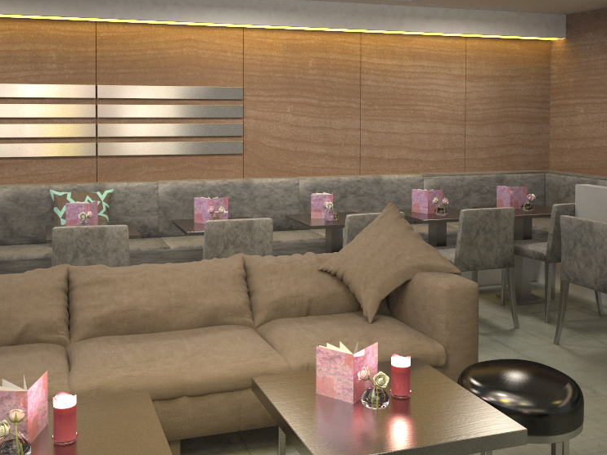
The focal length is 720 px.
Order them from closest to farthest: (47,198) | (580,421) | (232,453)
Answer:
(580,421) < (232,453) < (47,198)

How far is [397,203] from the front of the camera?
18.8 feet

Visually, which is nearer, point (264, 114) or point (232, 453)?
point (232, 453)

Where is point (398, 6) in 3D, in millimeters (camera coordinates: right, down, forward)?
(744, -1708, 5481)

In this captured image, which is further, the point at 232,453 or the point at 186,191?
the point at 186,191

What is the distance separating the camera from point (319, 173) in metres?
5.66

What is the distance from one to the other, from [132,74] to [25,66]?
72 centimetres

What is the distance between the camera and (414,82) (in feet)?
19.1

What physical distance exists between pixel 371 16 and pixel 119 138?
2108 millimetres

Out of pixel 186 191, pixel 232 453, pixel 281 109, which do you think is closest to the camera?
pixel 232 453

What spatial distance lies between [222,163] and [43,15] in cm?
164

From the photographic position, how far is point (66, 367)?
2.82 m

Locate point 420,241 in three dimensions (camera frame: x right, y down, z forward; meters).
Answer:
(0.54, 0.06, 3.37)

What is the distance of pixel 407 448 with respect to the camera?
6.91 ft

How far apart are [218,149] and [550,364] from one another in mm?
2691

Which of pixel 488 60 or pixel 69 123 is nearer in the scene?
pixel 69 123

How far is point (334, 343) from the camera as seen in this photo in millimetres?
3036

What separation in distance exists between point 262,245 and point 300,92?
189 centimetres

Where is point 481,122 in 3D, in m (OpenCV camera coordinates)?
(1.51, -0.89, 6.10)

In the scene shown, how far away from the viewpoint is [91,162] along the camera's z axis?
5.06 meters

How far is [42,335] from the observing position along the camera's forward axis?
3.00 metres

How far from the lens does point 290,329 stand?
320 centimetres

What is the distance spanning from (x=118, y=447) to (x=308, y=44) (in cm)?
398
